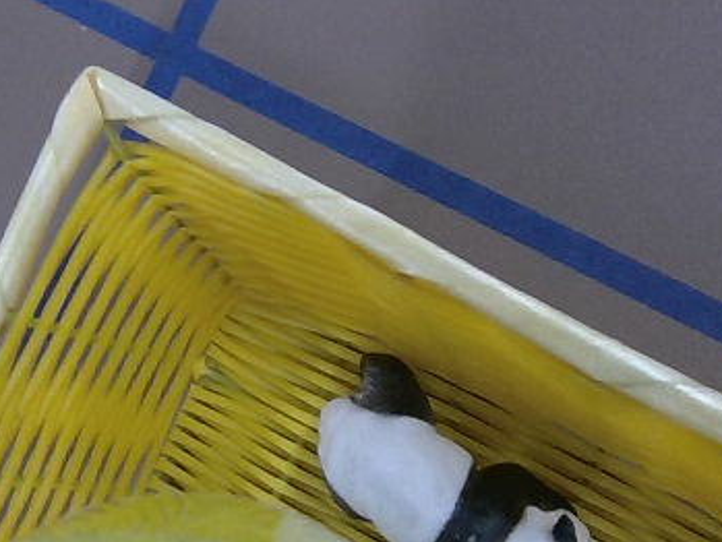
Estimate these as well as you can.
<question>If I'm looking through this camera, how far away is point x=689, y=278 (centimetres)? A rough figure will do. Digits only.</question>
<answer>28</answer>
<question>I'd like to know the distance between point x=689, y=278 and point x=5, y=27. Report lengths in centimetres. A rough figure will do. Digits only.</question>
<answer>25</answer>
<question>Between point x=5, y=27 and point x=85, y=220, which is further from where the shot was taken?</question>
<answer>point x=5, y=27</answer>
